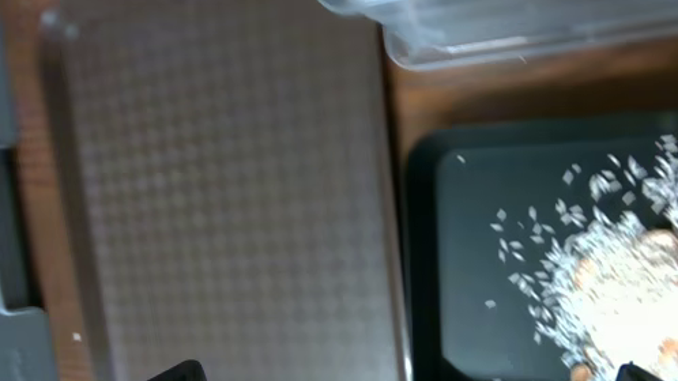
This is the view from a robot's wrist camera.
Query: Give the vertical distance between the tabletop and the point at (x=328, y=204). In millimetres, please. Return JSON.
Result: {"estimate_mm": 0}
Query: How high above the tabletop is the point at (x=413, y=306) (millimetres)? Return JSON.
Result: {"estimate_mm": 25}
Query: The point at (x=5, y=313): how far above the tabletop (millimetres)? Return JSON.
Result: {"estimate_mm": 20}
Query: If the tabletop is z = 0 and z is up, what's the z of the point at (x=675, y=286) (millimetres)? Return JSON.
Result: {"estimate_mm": 16}
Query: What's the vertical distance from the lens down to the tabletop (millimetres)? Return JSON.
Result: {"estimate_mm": 284}
